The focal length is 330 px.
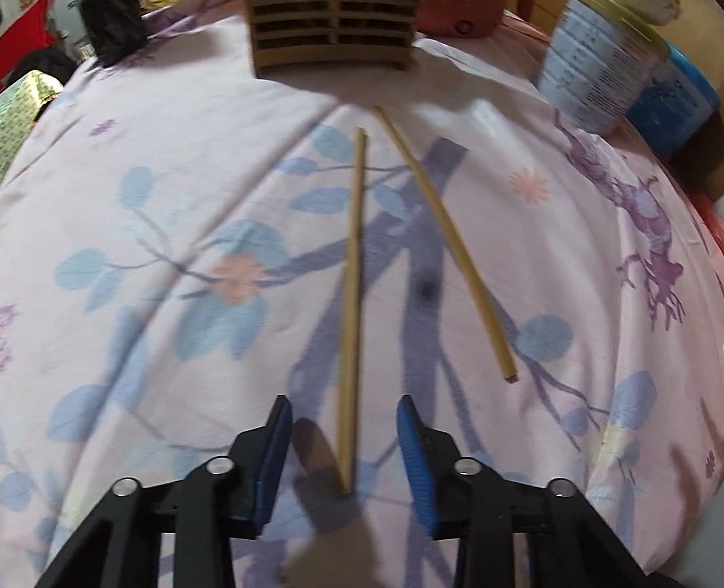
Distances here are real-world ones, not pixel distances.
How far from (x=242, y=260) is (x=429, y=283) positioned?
94 mm

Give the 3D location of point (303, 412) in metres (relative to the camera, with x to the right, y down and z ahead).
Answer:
(-0.024, 0.049, 0.129)

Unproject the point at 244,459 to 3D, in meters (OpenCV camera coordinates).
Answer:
(-0.032, 0.044, 0.076)

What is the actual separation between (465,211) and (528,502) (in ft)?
0.53

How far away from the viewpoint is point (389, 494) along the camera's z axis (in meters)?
0.12

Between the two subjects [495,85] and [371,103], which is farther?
[495,85]

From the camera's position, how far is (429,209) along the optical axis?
182 millimetres

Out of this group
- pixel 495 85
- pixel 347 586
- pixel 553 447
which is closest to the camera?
pixel 347 586

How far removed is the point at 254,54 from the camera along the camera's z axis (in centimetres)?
20.5

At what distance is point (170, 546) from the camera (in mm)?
92

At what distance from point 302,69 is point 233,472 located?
29.6 centimetres

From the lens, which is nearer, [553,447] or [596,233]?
[553,447]

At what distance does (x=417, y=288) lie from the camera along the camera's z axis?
0.524 ft

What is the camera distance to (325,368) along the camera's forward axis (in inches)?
5.42

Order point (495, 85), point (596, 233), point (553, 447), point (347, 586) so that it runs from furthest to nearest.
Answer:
point (495, 85) > point (596, 233) > point (553, 447) > point (347, 586)

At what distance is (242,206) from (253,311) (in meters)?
0.06

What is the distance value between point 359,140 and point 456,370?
154mm

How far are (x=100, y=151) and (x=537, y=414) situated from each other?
34.4 centimetres

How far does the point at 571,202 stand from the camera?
207 mm

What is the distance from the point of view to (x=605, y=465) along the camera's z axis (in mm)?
129

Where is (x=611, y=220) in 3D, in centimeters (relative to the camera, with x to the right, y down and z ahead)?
(21.5, -6.8, 21.6)

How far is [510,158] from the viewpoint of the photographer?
216 mm

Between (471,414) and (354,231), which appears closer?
(471,414)
